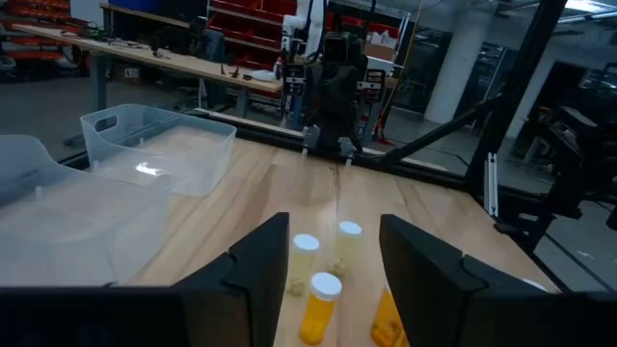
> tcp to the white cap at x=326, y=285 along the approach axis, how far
12.0 centimeters in the pointing direction.
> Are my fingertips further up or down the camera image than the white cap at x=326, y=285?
The fingertips are further up in the camera image.
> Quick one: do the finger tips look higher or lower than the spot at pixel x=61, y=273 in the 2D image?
The finger tips are higher in the 2D image.
